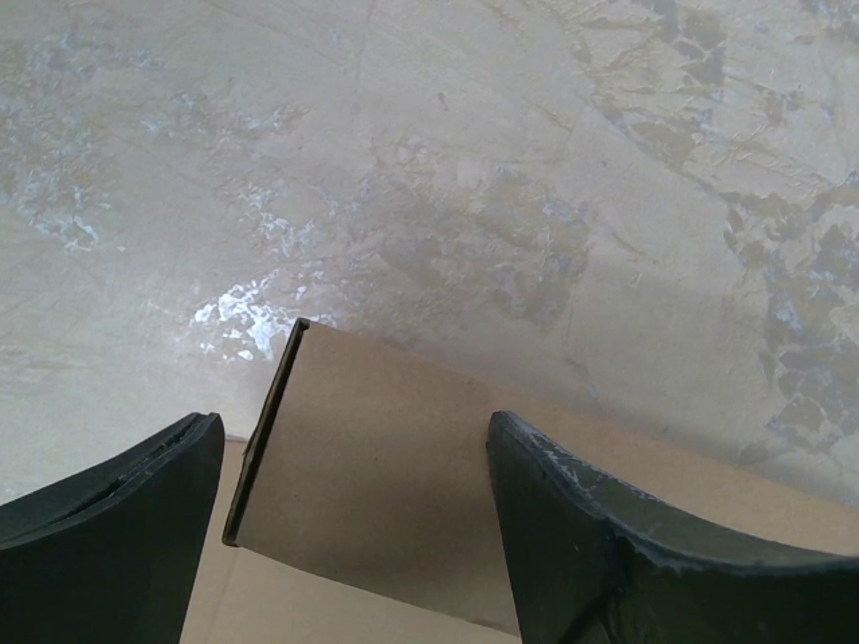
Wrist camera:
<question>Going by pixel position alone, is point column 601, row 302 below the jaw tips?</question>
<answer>No</answer>
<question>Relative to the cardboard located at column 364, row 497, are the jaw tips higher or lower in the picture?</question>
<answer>Higher</answer>
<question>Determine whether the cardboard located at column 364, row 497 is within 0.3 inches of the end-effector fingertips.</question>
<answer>No</answer>
